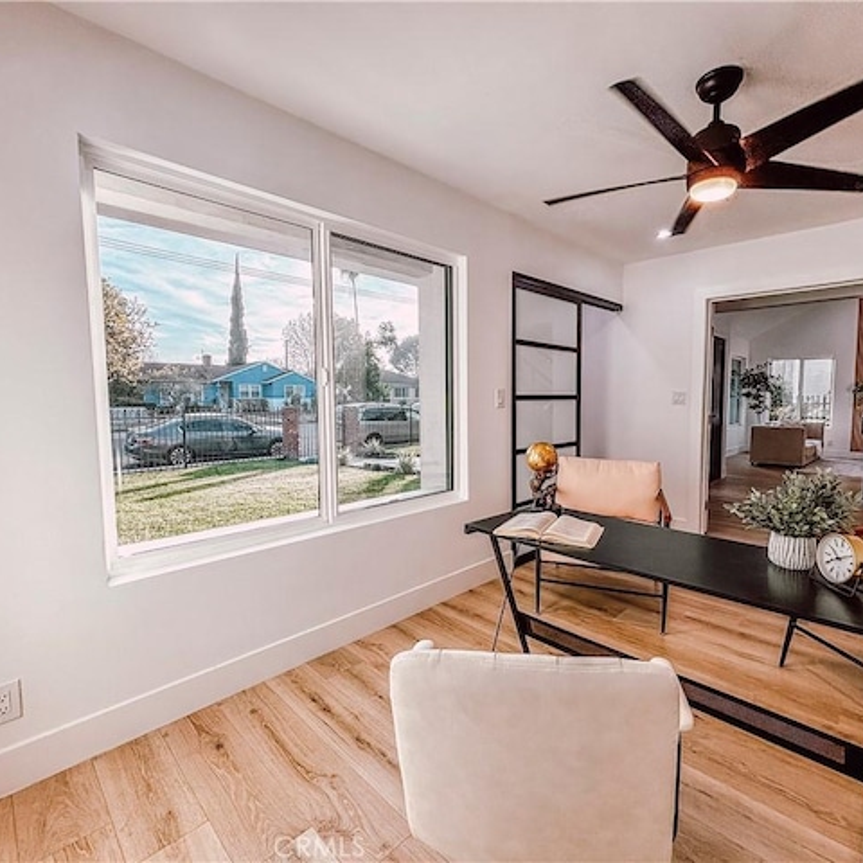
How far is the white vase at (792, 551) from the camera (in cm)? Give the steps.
Edge pixels: (766, 551), (816, 551)
Physical span ≈ 16.7 cm
Span in the image = 816 - 766 = 50 px
Focal length ≈ 500 px
Distance from the camera = focal length × physical span / span in the image = 500 × 16.7 / 50 = 167.0 cm
